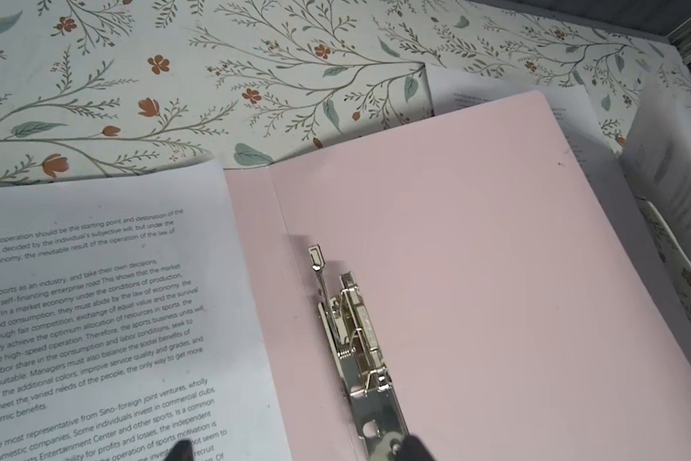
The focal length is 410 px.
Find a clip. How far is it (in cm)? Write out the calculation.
Position in the image: (356, 354)
Edge pixels: (336, 361), (379, 346)
Size in the image = sqrt((379 - 336)^2 + (361 - 346)^2) = 46 px
Actual size ≈ 2.8 cm
Distance = focal length * actual size / size in the image = 410 * 2.8 / 46 = 25.0 cm
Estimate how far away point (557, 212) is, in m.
0.315
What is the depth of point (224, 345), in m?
0.248
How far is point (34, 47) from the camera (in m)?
0.293
